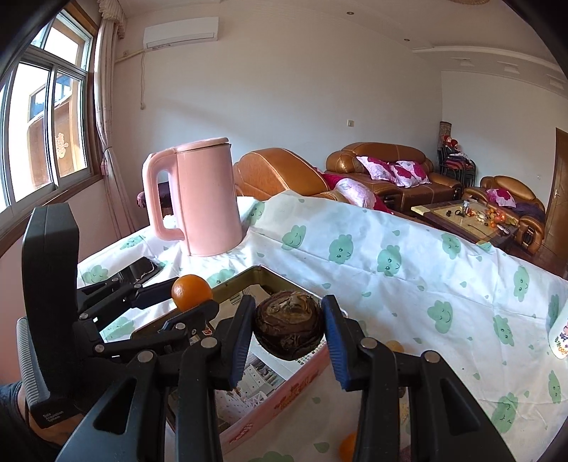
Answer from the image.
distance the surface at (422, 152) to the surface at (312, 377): 3.94m
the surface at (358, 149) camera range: 2.48m
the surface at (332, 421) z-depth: 0.15m
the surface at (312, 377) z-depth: 0.18m
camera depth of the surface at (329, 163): 2.56m
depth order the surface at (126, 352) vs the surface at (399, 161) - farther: The surface at (399, 161)
